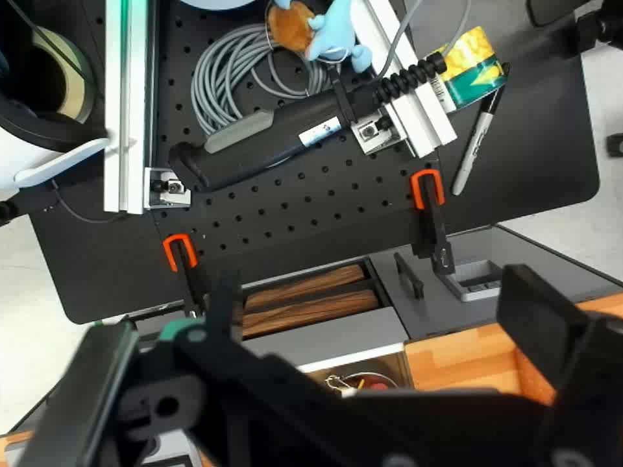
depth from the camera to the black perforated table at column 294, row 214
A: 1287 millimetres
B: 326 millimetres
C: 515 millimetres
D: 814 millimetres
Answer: C
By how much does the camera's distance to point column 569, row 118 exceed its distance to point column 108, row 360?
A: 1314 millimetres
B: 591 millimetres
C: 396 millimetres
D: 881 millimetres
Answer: C
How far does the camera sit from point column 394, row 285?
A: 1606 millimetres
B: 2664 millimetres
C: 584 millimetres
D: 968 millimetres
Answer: D
